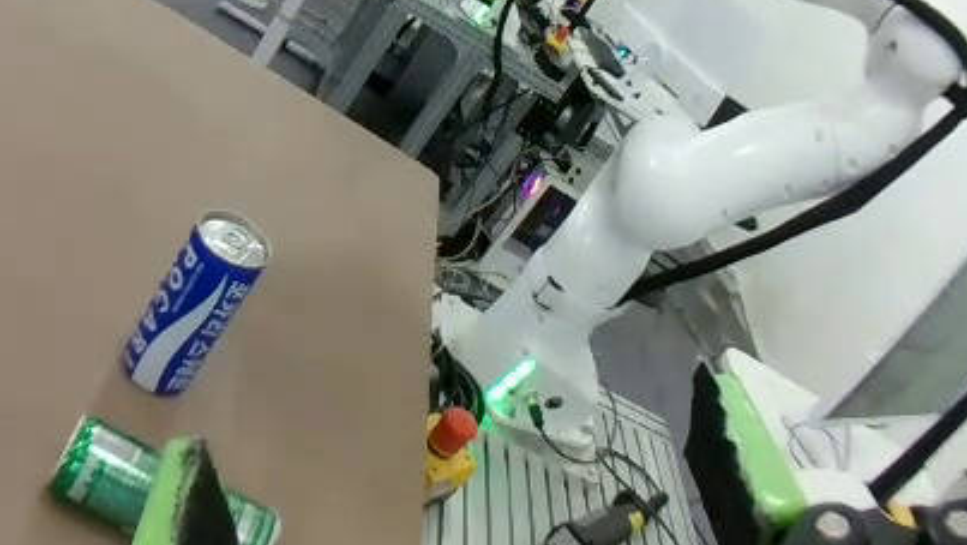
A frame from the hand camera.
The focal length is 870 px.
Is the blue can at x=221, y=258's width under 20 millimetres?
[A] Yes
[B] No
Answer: B
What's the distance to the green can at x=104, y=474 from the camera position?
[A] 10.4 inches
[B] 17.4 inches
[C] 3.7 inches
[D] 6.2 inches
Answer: B
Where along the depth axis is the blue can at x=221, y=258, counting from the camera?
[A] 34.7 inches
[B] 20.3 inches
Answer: B
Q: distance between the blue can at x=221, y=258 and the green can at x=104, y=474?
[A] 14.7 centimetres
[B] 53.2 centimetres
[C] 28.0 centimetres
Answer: A
